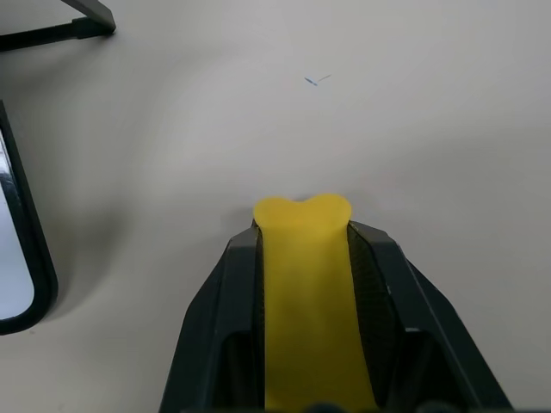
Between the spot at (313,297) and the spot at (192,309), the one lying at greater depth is the spot at (313,297).
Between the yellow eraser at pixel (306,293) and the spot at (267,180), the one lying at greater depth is the spot at (267,180).
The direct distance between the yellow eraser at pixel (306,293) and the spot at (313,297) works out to two millimetres.
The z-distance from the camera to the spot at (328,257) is ninety-one millimetres.
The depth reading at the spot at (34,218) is ninety-four millimetres.
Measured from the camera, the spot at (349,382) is seventy-seven millimetres away.
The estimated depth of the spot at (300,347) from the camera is eighty-one millimetres.
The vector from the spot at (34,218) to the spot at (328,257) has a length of eighty-two millimetres.
